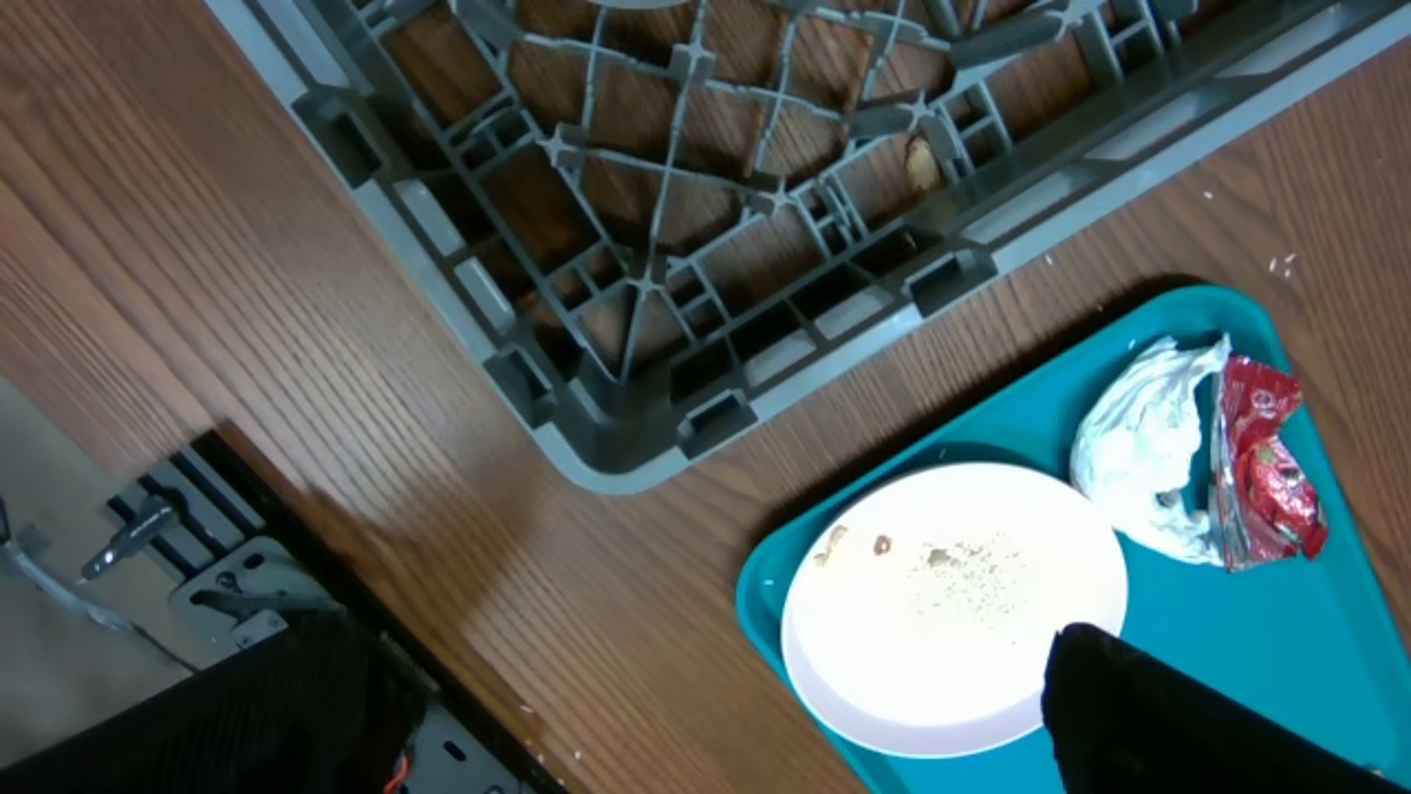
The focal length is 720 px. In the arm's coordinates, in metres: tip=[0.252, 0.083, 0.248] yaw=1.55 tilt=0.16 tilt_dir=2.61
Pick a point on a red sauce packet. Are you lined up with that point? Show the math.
Red sauce packet: at (1266, 510)
Spot straight below the gripper: (663, 303)
Offset right in the image ≈ 0.316 m
Offset up in the image ≈ -0.106 m
Image right, in the arm's axes = (cos(yaw), sin(yaw)) = (cos(1.55), sin(1.55)) = (0.021, 1.000)
Image up, in the arm's axes = (-sin(yaw), cos(yaw)) = (-1.000, 0.021)
Move = offset right * image right + offset up * image up = 0.316 * (0.021, 1.000) + (-0.106) * (-1.000, 0.021) = (0.113, 0.314) m
New position = tip + move = (0.252, 0.083) + (0.113, 0.314) = (0.365, 0.397) m
Distance to move = sqrt(0.113^2 + 0.314^2) = 0.334 m
Lined up (within 0.02 m)? 0.334 >= 0.02, so no
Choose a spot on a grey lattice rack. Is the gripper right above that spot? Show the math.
Grey lattice rack: at (625, 417)
Spot straight below the gripper: (663, 303)
Offset right in the image ≈ -0.017 m
Offset up in the image ≈ -0.039 m
Image right, in the arm's axes = (cos(yaw), sin(yaw)) = (cos(1.55), sin(1.55)) = (0.021, 1.000)
Image up, in the arm's axes = (-sin(yaw), cos(yaw)) = (-1.000, 0.021)
Move = offset right * image right + offset up * image up = -0.017 * (0.021, 1.000) + (-0.039) * (-1.000, 0.021) = (0.039, -0.018) m
New position = tip + move = (0.252, 0.083) + (0.039, -0.018) = (0.291, 0.065) m
Distance to move = sqrt(0.039^2 + (-0.018)^2) = 0.043 m
Lined up (within 0.02 m)? 0.043 >= 0.02, so no
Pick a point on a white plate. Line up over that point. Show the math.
White plate: at (918, 680)
Spot straight below the gripper: (663, 303)
Offset right in the image ≈ 0.145 m
Offset up in the image ≈ -0.218 m
Image right, in the arm's axes = (cos(yaw), sin(yaw)) = (cos(1.55), sin(1.55)) = (0.021, 1.000)
Image up, in the arm's axes = (-sin(yaw), cos(yaw)) = (-1.000, 0.021)
Move = offset right * image right + offset up * image up = 0.145 * (0.021, 1.000) + (-0.218) * (-1.000, 0.021) = (0.221, 0.140) m
New position = tip + move = (0.252, 0.083) + (0.221, 0.140) = (0.473, 0.223) m
Distance to move = sqrt(0.221^2 + 0.140^2) = 0.262 m
Lined up already (within 0.02 m)? 0.262 >= 0.02, so no
